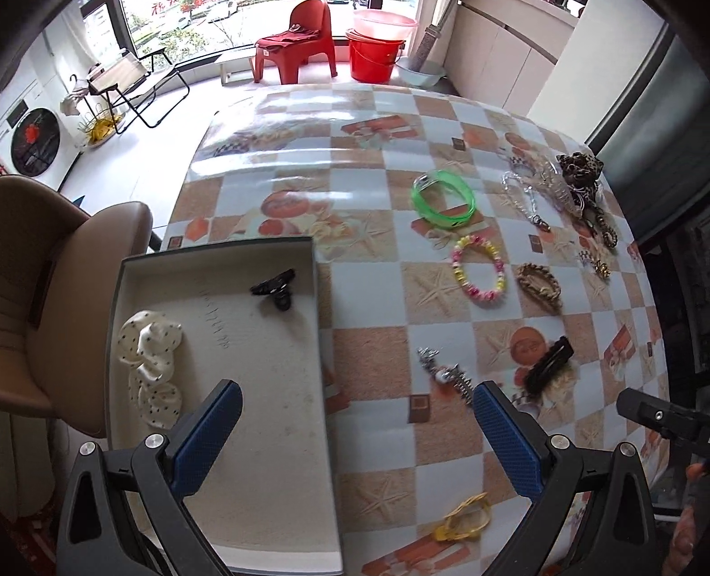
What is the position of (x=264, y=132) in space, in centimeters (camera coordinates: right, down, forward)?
(-12.5, -21.7, 32.7)

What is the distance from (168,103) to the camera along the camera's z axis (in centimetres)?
125.4

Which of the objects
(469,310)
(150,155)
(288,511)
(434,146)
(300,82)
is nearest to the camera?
(288,511)

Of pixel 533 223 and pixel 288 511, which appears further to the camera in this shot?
pixel 533 223

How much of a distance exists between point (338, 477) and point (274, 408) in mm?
81

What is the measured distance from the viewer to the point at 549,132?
396 mm

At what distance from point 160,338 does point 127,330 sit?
0.038 m

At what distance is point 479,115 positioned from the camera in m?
0.375

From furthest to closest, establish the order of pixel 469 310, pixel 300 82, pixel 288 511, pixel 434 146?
pixel 300 82
pixel 434 146
pixel 469 310
pixel 288 511

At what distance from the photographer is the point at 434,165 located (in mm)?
324

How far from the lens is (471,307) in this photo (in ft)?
0.839

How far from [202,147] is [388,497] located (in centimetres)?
47.3

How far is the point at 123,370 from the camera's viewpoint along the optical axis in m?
0.188

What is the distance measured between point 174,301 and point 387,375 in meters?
0.214

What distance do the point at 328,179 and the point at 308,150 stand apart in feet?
0.194

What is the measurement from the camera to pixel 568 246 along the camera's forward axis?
300 mm

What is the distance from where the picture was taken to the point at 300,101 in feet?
1.159

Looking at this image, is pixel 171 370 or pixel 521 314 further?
pixel 521 314

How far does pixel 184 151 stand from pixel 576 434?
64.66 inches

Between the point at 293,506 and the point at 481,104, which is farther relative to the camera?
the point at 481,104

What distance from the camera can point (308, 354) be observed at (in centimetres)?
22.8

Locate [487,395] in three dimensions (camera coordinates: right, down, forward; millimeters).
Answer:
(50, 40, 91)

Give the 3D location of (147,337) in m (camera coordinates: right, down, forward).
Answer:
(-0.160, 0.036, 0.168)
